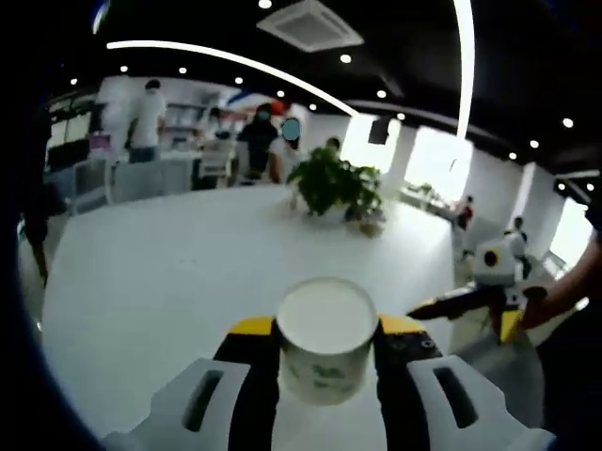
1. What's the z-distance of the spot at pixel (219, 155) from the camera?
8.0 feet
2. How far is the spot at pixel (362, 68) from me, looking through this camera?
8.9 feet
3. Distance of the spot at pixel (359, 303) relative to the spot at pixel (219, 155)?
9.8 feet
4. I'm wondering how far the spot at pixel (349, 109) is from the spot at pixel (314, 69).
6.6 feet
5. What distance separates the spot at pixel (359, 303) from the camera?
0.3 feet
